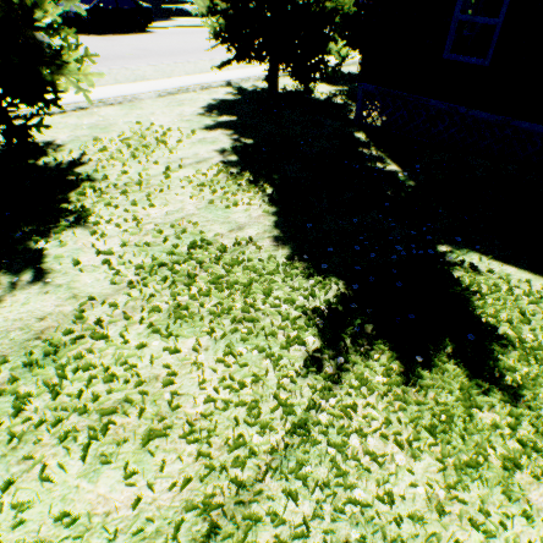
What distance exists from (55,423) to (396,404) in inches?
115

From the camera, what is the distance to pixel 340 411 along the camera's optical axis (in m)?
3.49

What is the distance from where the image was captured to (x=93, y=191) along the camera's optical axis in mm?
6630

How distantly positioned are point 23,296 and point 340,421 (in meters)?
3.70

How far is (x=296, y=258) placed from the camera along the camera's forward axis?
539 centimetres

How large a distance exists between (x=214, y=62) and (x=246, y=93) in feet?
14.2

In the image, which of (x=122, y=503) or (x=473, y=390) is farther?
(x=473, y=390)

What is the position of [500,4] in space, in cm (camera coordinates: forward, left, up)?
(1475, -924, 1077)

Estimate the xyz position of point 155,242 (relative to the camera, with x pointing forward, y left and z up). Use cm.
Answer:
(560, 156, 40)

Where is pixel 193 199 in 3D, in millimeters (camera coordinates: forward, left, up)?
(6654, 1251, 1192)

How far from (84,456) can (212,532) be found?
115 centimetres

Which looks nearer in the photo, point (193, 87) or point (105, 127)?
point (105, 127)

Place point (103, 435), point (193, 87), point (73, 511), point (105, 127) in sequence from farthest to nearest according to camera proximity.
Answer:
point (193, 87)
point (105, 127)
point (103, 435)
point (73, 511)

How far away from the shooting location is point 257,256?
541 centimetres

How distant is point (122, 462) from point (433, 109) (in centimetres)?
955

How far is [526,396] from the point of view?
3619 mm

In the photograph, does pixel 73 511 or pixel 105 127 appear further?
pixel 105 127

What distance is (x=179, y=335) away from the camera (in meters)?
4.20

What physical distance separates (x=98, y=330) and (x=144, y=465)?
5.36 feet

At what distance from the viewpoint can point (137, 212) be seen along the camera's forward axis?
6225mm

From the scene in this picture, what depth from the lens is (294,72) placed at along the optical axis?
38.6 feet

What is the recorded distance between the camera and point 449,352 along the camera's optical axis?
400 cm

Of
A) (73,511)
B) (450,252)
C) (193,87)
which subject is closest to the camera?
(73,511)
